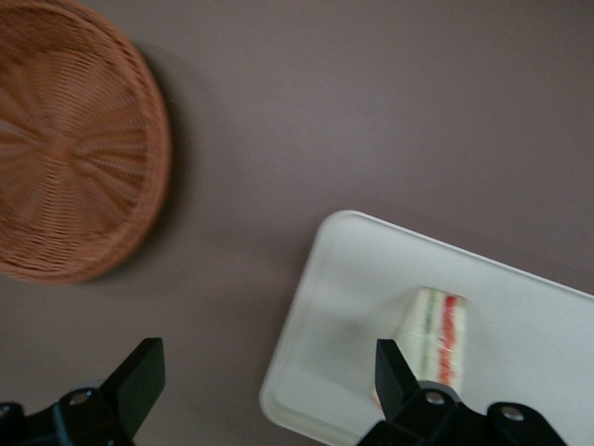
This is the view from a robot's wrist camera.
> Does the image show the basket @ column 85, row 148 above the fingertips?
yes
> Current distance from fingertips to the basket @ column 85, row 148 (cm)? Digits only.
36.0
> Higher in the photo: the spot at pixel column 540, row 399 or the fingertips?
the fingertips
